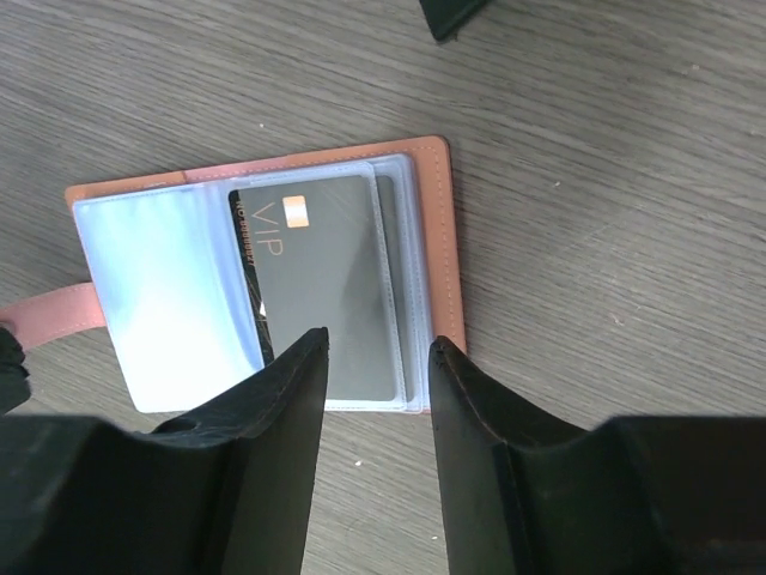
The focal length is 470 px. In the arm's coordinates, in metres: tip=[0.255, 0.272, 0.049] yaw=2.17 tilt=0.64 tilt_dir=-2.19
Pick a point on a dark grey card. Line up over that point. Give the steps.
Dark grey card: pixel (324, 282)
Going straight down, the gripper lands at: (393, 318)
Gap right in the image ≈ -0.026 m
Gap up in the image ≈ 0.013 m
Image right, in the arm's axes = (cos(yaw), sin(yaw)) = (cos(2.17), sin(2.17)) = (-0.564, 0.826)
Image up, in the arm's axes = (-sin(yaw), cos(yaw)) = (-0.826, -0.564)
Move = gap right × image right + gap up × image up = -0.026 × (-0.564, 0.826) + 0.013 × (-0.826, -0.564) = (0.004, -0.029) m
Target = tip + move = (0.255, 0.272) + (0.004, -0.029) = (0.259, 0.243) m
Length of the move = √(0.004² + (-0.029)²) = 0.029 m
Lined up already (within 0.02 m)? 0.029 ≥ 0.02, so no
